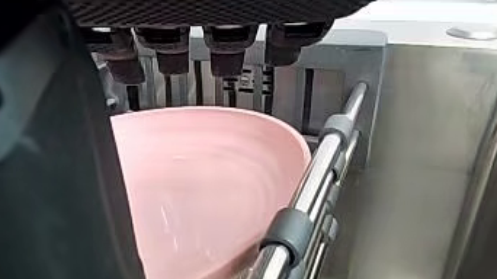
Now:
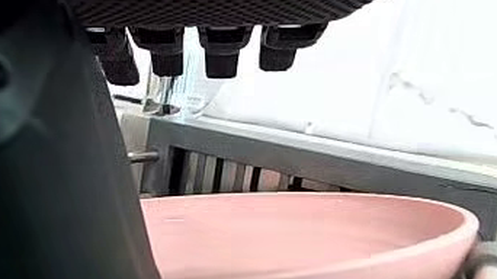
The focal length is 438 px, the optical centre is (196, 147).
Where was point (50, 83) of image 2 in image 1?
on the gripper
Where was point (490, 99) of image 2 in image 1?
out of view
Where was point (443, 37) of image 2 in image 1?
out of view
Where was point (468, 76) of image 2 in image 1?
out of view
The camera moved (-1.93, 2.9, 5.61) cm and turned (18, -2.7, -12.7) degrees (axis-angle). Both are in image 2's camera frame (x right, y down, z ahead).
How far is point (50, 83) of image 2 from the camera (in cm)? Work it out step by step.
Match in image 1: it moves with the camera, so can't triangulate
Depth ~ 4.9 cm
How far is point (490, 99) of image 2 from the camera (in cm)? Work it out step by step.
Match in image 1: out of view, so can't triangulate
Depth ~ 33.6 cm
